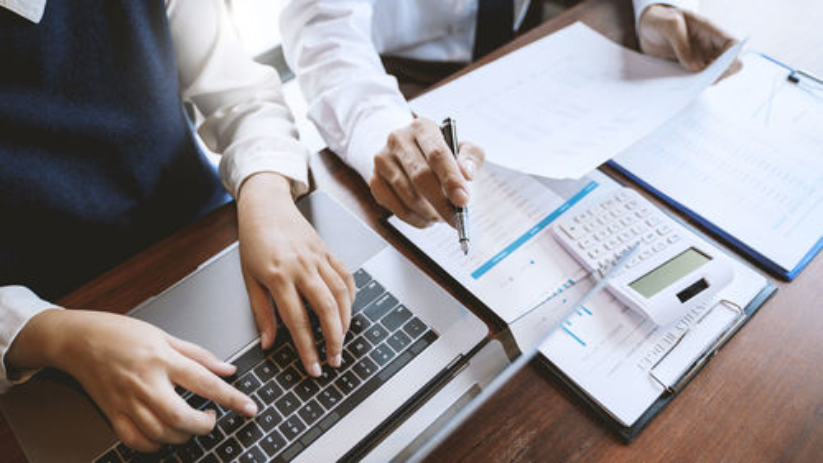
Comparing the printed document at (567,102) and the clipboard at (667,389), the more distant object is the printed document.
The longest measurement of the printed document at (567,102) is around 0.302 m.
